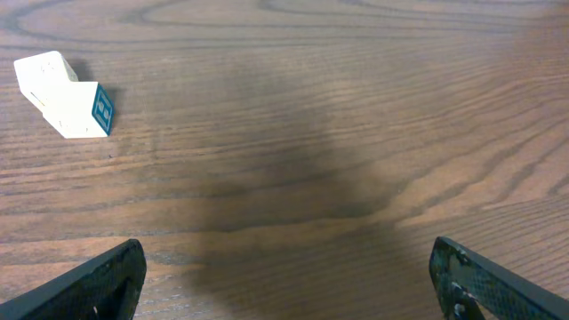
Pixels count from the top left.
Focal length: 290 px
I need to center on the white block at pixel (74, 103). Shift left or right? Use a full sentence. To line up with the white block at pixel (74, 103), the gripper must shift left.
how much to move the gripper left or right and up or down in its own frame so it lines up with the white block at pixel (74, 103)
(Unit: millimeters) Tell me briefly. Move 143 millimeters left and 24 millimeters up.
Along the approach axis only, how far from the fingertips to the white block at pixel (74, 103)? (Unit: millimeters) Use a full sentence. To be level with the white block at pixel (74, 103), the gripper must still advance 121 millimeters.
